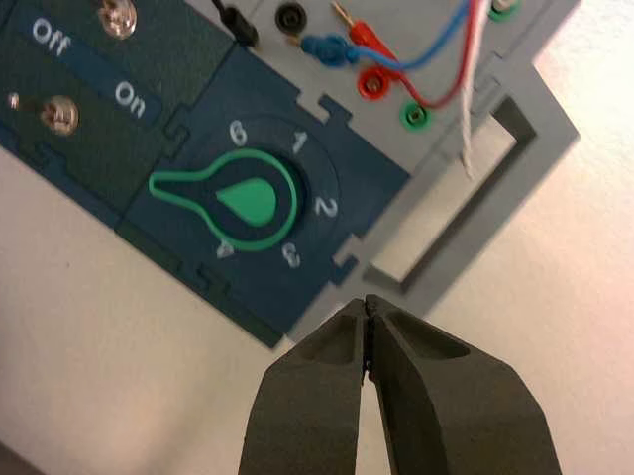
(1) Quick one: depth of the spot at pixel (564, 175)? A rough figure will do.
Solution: Close to 0.26 metres.
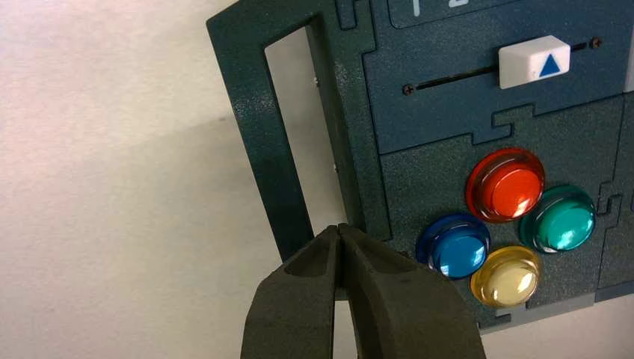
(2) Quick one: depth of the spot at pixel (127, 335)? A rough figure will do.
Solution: Close to 0.25 metres.
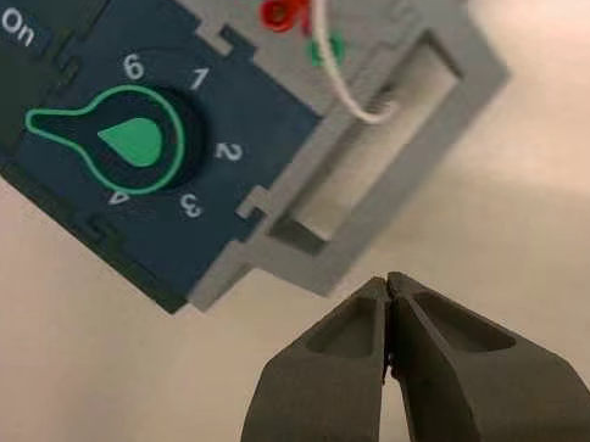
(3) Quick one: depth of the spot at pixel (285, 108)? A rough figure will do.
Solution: Close to 0.21 metres.
